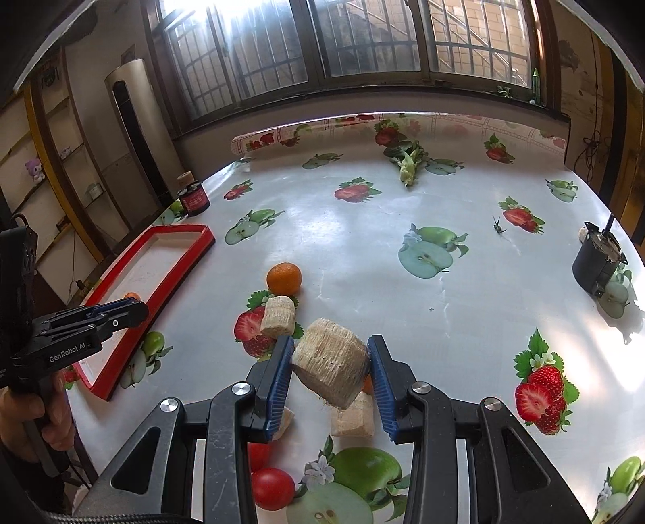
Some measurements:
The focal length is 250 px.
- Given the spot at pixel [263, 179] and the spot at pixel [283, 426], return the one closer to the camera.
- The spot at pixel [283, 426] is the nearer one.
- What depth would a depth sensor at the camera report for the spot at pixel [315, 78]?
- Its depth is about 111.9 cm.
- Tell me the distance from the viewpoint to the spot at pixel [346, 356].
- It's about 10.2 cm away.
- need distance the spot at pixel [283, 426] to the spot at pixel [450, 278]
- Straight line: 20.2 cm.
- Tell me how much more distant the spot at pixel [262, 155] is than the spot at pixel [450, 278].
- That's about 38.1 cm.
